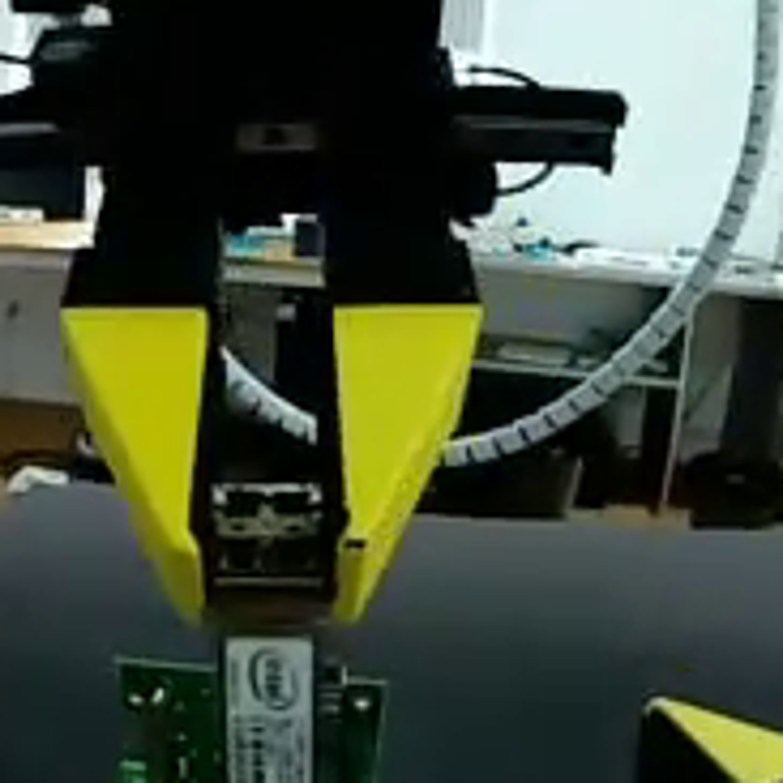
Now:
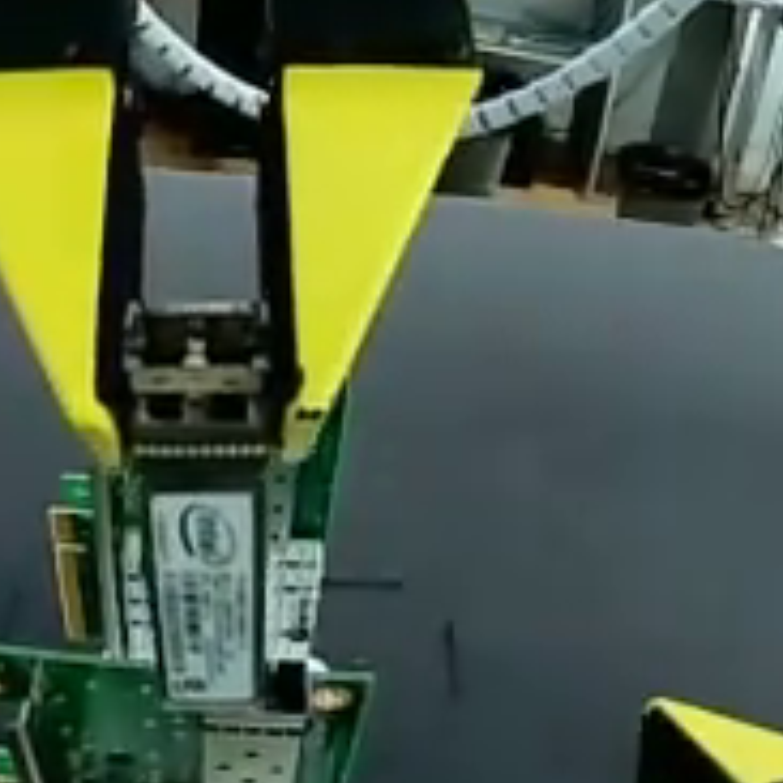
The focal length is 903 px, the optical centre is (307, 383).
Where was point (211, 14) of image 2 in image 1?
[286, 350]
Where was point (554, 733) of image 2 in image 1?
out of view
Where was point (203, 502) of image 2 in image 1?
moved
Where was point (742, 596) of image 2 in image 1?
out of view
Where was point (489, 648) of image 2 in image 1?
out of view
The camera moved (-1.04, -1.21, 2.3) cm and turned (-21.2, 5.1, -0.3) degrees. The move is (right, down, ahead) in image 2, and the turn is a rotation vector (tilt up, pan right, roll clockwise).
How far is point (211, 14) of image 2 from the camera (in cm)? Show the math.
Match in image 1: (286, 350)
Lens distortion: too large to triangulate
Estimated depth ≈ 230.1 cm
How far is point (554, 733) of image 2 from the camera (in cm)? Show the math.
Match in image 1: out of view, so can't triangulate
Estimated depth ≈ 29.0 cm
